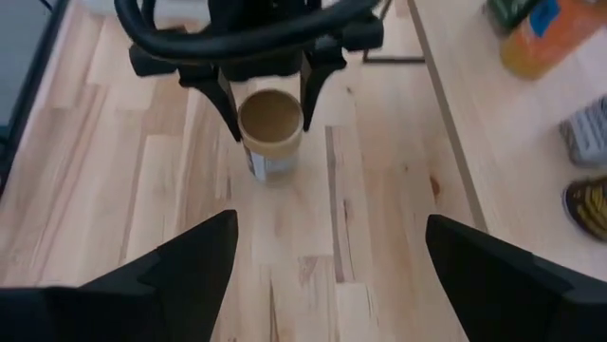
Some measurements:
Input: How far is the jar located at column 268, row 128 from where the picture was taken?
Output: That's 27.5 centimeters.
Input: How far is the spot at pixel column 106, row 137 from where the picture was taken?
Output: That's 37.0 centimeters.
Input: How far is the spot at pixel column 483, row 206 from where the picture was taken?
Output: That's 22.2 centimeters.
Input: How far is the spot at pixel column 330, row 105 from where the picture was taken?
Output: That's 41.8 centimeters.
